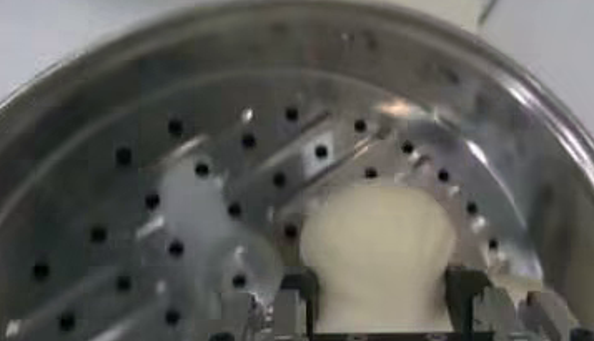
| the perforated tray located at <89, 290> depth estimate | 234 mm |
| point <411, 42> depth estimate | 219 mm |
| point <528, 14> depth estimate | 480 mm |
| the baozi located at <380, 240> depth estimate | 226 mm |
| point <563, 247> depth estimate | 263 mm |
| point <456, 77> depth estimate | 231 mm |
